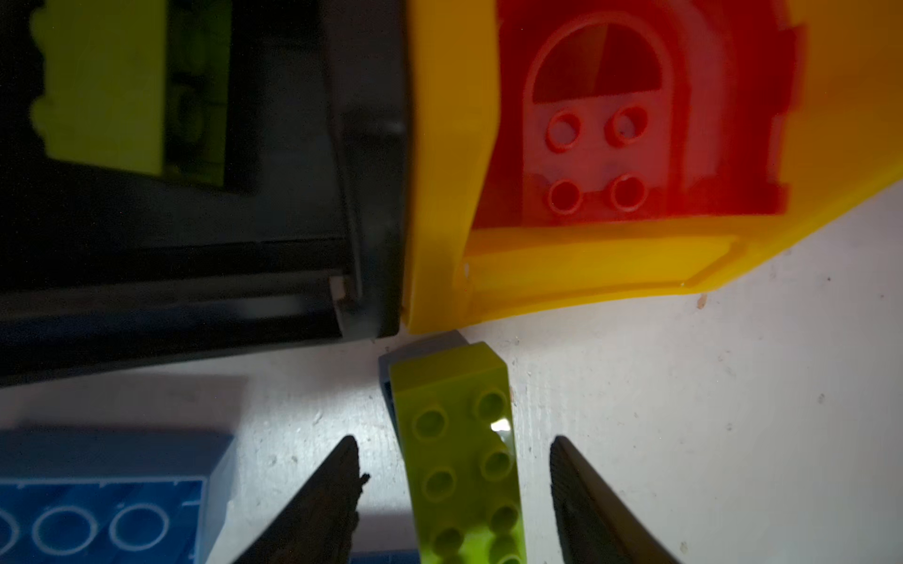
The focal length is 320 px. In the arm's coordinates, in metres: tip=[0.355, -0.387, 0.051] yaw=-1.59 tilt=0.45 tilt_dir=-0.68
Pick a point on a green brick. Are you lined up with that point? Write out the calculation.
Green brick: pixel (459, 469)
Going straight down, the gripper lands at: (451, 459)
Error right in the picture ≈ 0.000 m
Error up in the picture ≈ 0.004 m
Picture right, in the arm's axes = (cos(yaw), sin(yaw)) = (cos(-1.59), sin(-1.59)) = (-0.019, -1.000)
Picture up, in the arm's axes = (-sin(yaw), cos(yaw)) = (1.000, -0.019)
Move = error right · picture right + error up · picture up = 0.000 · (-0.019, -1.000) + 0.004 · (1.000, -0.019) = (0.004, 0.000) m
New position = tip + move = (0.355, -0.387) + (0.004, 0.000) = (0.359, -0.387) m
Length of the move = √(0.004² + 0.000²) = 0.004 m
Lined up (within 0.02 m)? 0.004 < 0.02, so yes
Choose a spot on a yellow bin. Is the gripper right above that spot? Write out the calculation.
Yellow bin: pixel (440, 195)
Going straight down, the gripper lands at: (451, 459)
Error right in the picture ≈ -0.012 m
Error up in the picture ≈ 0.067 m
Picture right, in the arm's axes = (cos(yaw), sin(yaw)) = (cos(-1.59), sin(-1.59)) = (-0.019, -1.000)
Picture up, in the arm's axes = (-sin(yaw), cos(yaw)) = (1.000, -0.019)
Move = error right · picture right + error up · picture up = -0.012 · (-0.019, -1.000) + 0.067 · (1.000, -0.019) = (0.067, 0.011) m
New position = tip + move = (0.355, -0.387) + (0.067, 0.011) = (0.422, -0.376) m
Length of the move = √(0.067² + 0.011²) = 0.068 m
Lined up (within 0.02 m)? 0.068 ≥ 0.02, so no
